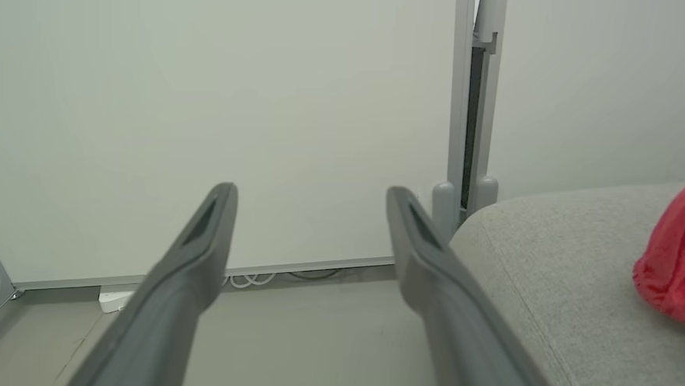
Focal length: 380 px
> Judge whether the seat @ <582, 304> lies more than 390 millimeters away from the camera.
no
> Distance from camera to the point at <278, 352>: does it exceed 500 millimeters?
yes
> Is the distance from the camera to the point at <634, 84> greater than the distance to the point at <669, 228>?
yes
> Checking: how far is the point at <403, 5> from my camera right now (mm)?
about 572 millimeters
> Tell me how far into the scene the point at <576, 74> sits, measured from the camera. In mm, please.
about 642 millimeters
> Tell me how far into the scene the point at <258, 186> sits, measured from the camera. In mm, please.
about 698 millimeters
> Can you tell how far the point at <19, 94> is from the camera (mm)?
about 589 millimeters
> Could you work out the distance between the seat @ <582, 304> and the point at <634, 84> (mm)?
about 543 millimeters
